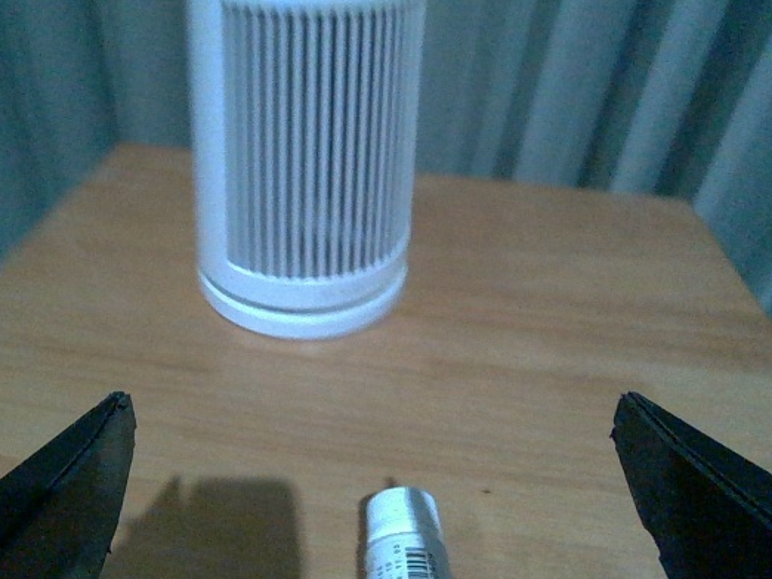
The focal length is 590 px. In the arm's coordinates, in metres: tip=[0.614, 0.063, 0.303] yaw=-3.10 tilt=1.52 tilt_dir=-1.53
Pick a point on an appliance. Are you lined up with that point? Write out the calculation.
Appliance: at (302, 142)
Spot straight below the gripper: below the picture
Gap right in the picture ≈ -0.019 m
Gap up in the picture ≈ 0.179 m
Picture right, in the arm's axes = (cos(yaw), sin(yaw)) = (cos(-3.10), sin(-3.10)) = (-0.999, -0.042)
Picture up, in the arm's axes = (-sin(yaw), cos(yaw)) = (0.042, -0.999)
Move = gap right · picture right + gap up · picture up = -0.019 · (-0.999, -0.042) + 0.179 · (0.042, -0.999) = (0.026, -0.178) m
Goal = tip + move = (0.614, 0.063) + (0.026, -0.178) = (0.640, -0.115) m
Distance to move = √(0.026² + (-0.178)²) = 0.180 m
Lined up (within 0.02 m)? 0.180 ≥ 0.02, so no
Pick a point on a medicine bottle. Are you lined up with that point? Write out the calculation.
Medicine bottle: at (404, 563)
Spot straight below the gripper: below the picture
Gap right in the picture ≈ 0.021 m
Gap up in the picture ≈ 0.039 m
Picture right, in the arm's axes = (cos(yaw), sin(yaw)) = (cos(-3.10), sin(-3.10)) = (-0.999, -0.042)
Picture up, in the arm's axes = (-sin(yaw), cos(yaw)) = (0.042, -0.999)
Move = gap right · picture right + gap up · picture up = 0.021 · (-0.999, -0.042) + 0.039 · (0.042, -0.999) = (-0.019, -0.040) m
Goal = tip + move = (0.614, 0.063) + (-0.019, -0.040) = (0.595, 0.023) m
Distance to move = √((-0.019)² + (-0.040)²) = 0.044 m
Lined up (within 0.02 m)? 0.044 ≥ 0.02, so no
